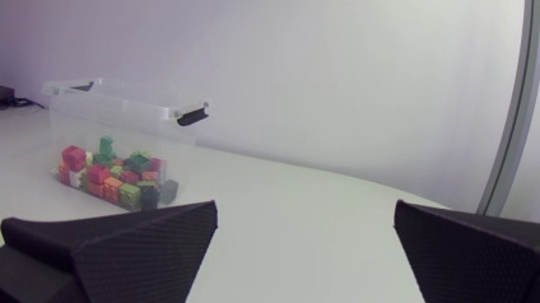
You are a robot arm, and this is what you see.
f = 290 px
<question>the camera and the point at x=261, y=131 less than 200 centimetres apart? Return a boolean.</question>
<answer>true</answer>
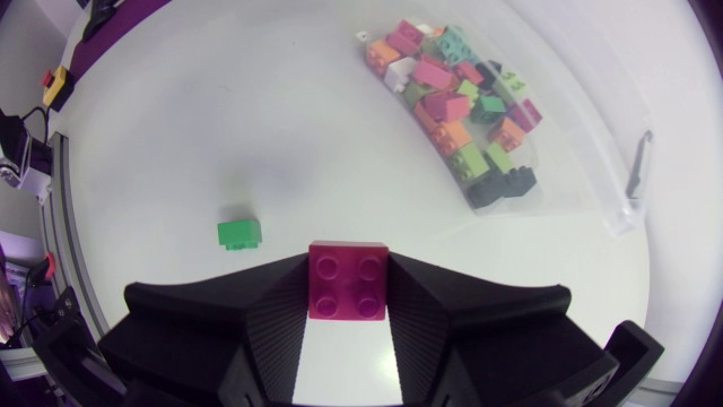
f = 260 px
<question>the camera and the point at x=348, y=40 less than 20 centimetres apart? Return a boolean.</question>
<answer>false</answer>
